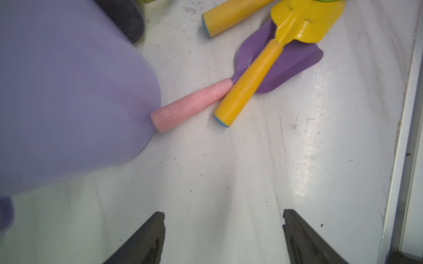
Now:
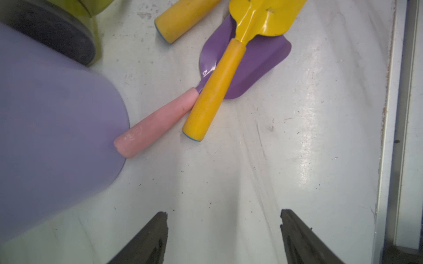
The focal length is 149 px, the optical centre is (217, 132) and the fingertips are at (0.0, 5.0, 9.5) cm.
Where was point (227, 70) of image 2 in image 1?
[263, 66]
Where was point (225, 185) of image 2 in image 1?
[243, 173]
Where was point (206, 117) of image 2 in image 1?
[238, 105]
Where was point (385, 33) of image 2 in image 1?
[405, 56]
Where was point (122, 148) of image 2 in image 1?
[158, 121]
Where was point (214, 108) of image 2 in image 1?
[246, 98]
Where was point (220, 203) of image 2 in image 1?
[236, 190]
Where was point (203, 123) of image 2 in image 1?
[234, 110]
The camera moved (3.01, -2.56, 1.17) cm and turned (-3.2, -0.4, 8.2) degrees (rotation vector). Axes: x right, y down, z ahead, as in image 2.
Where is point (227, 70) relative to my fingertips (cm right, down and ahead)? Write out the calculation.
Match in image 1: (263, 66)
Lens distortion: small
Corrected for the turn = (263, 66) rotated by (3.2, 0.4, -8.2) degrees = (255, 49)
Shift in x = 255 - 227 = 28 px
Pixels from centre = 255 - 217 = 38 px
Depth = (focal length * move right - pixels from centre * move ahead) / shift = (149 * 3.01 - 38 * 1.17) / 28 = (448.49 - 44.46) / 28 = 404.03 / 28 = 14.4 cm
Right of the camera ≈ 0.9 cm
Down from the camera ≈ -5.6 cm
From the fingertips = (right, down, depth) - fingertips = (0.9, -5.6, 14.4) - (0.0, 5.0, 9.5) = (0.9, -10.6, 4.9) cm
If I closed now, would that point be between the fingertips? no
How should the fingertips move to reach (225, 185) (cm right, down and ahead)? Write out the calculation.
Match in image 1: (243, 173)
Lens distortion: small
Corrected for the turn = (243, 173) rotated by (3.2, 0.4, -8.2) degrees = (249, 160)
Shift in y = 160 - 185 = -25 px
Pixels from centre = 160 - 132 = 28 px
Depth = (focal length * move down - pixels from centre * move ahead) / shift = (149 * (-2.56) - 28 * 1.17) / (-25) = (-381.44 - 32.76) / (-25) = -414.2 / (-25) = 16.6 cm
Right of the camera ≈ 0.8 cm
Down from the camera ≈ 5.6 cm
From the fingertips = (right, down, depth) - fingertips = (0.8, 5.6, 16.6) - (0.0, 5.0, 9.5) = (0.8, 0.6, 7.1) cm
If I closed now, would that point be between the fingertips? no
